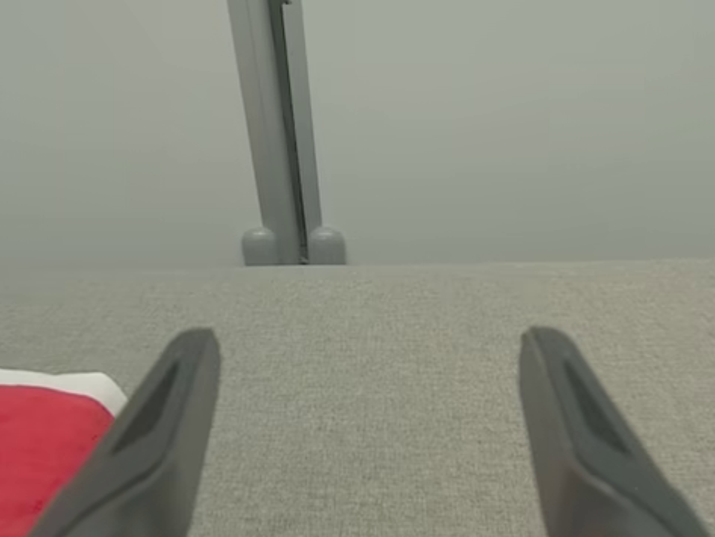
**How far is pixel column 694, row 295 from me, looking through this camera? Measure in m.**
Approx. 0.419m.

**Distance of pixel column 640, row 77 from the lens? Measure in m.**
Approx. 0.692m.

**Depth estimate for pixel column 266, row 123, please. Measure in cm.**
Approx. 75.8cm.

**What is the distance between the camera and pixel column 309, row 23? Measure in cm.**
Approx. 70.0cm.

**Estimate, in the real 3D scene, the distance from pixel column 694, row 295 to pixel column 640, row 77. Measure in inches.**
Approx. 13.4in.

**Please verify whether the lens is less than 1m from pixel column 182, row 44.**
Yes.

